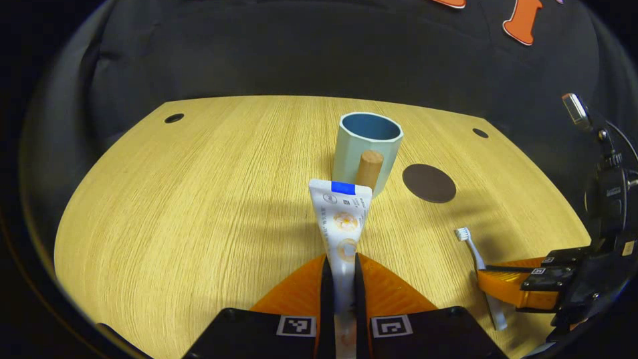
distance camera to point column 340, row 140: 8.4 inches
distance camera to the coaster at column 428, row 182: 10.9 inches
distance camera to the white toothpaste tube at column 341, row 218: 5.4 inches
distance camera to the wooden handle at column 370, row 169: 6.7 inches
